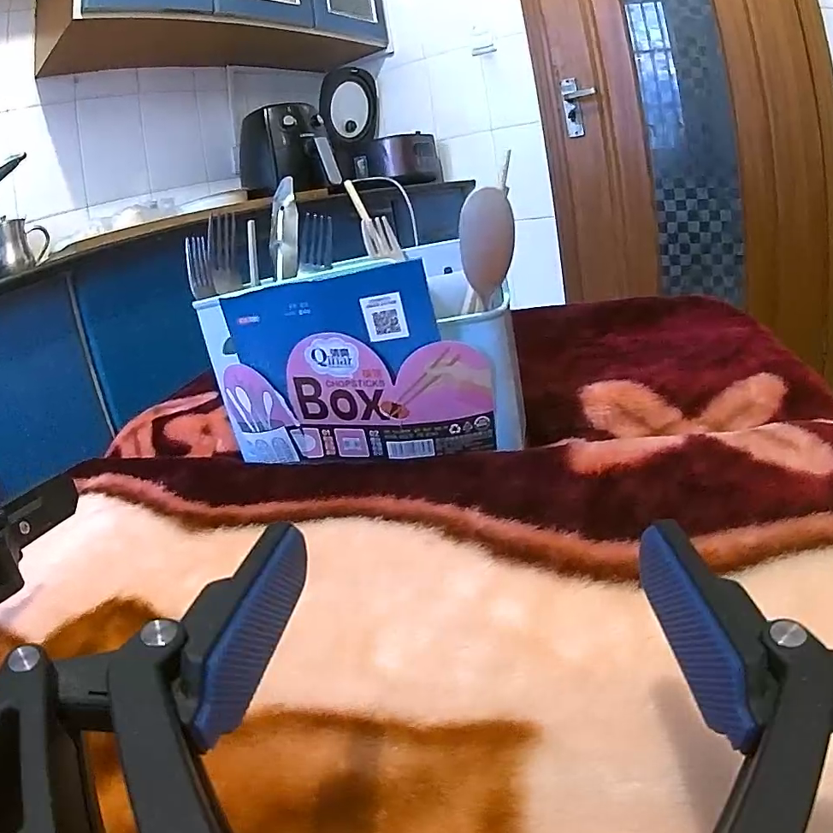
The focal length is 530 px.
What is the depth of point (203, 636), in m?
0.071
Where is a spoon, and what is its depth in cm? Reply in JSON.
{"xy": [485, 217], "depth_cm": 22.8}
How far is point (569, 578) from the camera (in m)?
0.180
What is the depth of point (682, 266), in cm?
137.2
